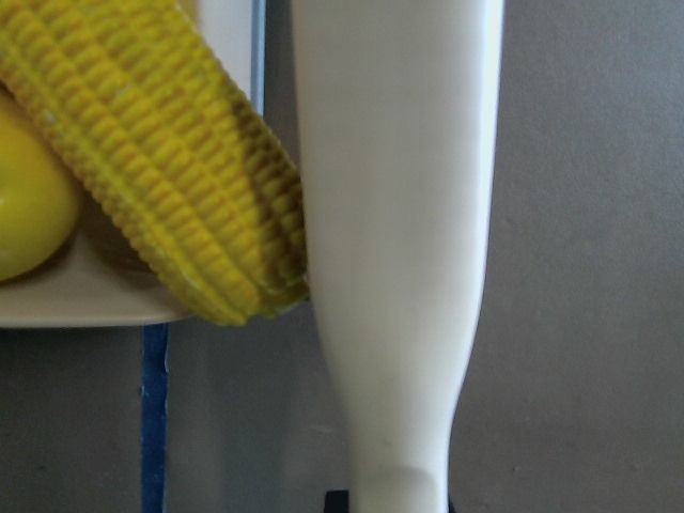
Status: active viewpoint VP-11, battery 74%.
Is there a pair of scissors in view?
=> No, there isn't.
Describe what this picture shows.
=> A smooth white gripper part reaches down over a grey surface, next to a pale tray holding an ear of yellow corn and a round, shiny yellow item, with a strip of blue below the tray.
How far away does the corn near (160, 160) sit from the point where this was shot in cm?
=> Approx. 11.0 centimeters
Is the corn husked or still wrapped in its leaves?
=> The corn is husked, with its kernels showing.
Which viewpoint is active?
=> The active viewpoint is VP-11.
